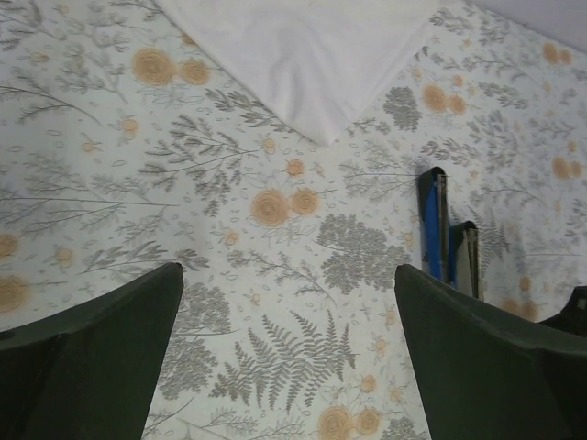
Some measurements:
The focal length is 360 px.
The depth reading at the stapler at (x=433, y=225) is 16.8in.
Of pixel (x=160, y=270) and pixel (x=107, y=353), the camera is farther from pixel (x=160, y=270).
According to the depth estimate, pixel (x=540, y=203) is 21.2in from the camera.
